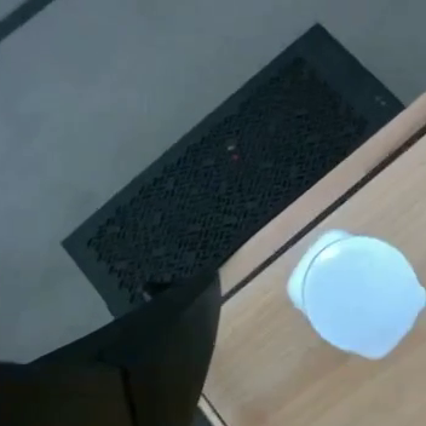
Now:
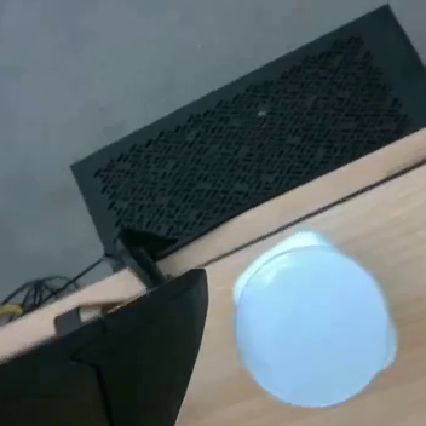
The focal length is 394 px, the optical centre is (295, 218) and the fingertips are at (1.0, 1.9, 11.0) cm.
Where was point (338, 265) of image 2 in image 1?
[366, 246]
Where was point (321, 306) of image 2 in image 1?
[363, 279]
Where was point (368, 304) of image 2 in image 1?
[397, 266]
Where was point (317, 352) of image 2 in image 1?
[370, 314]
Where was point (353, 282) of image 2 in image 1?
[382, 254]
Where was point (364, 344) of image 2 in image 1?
[401, 293]
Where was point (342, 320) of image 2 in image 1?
[382, 284]
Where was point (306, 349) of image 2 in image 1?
[361, 314]
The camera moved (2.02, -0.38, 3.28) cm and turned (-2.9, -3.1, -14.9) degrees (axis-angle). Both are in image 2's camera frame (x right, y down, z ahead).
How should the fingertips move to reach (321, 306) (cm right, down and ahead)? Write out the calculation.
Match in image 1: (363, 279)
Lens distortion: small
Corrected for the turn = (363, 279) rotated by (2.9, 3.1, 14.9) degrees = (369, 278)
Disparity in x = 369 - 321 = 48 px
Pixels from centre = 369 - 295 = 74 px
Depth = (focal length * move right - pixels from centre * move ahead) / disparity = (394 * 2.02 - 74 * 3.28) / 48 = (795.88 - 242.72) / 48 = 553.16 / 48 = 11.5 cm
Right of the camera = (x - centre x) * depth / focal length = (321 - 295) * 11.5 / 394 = 0.8 cm
Down from the camera = (y - centre y) * depth / focal length = (306 - 218) * 11.5 / 394 = 2.6 cm
Offset = (right, down, depth) - fingertips = (0.8, 2.6, 11.5) - (1.0, 1.9, 11.0) = (-0.2, 0.7, 0.5) cm
Between the fingers? yes
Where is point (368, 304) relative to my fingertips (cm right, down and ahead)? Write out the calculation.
Match in image 1: (397, 266)
Lens distortion: small
Corrected for the turn = (397, 266) rotated by (2.9, 3.1, 14.9) degrees = (406, 274)
Disparity in x = 406 - 368 = 38 px
Pixels from centre = 406 - 295 = 111 px
Depth = (focal length * move right - pixels from centre * move ahead) / disparity = (394 * 2.02 - 111 * 3.28) / 38 = (795.88 - 364.08) / 38 = 431.8 / 38 = 11.4 cm
Right of the camera = (x - centre x) * depth / focal length = (368 - 295) * 11.4 / 394 = 2.1 cm
Down from the camera = (y - centre y) * depth / focal length = (304 - 218) * 11.4 / 394 = 2.5 cm
Offset = (right, down, depth) - fingertips = (2.1, 2.5, 11.4) - (1.0, 1.9, 11.0) = (1.1, 0.6, 0.4) cm
Between the fingers? yes
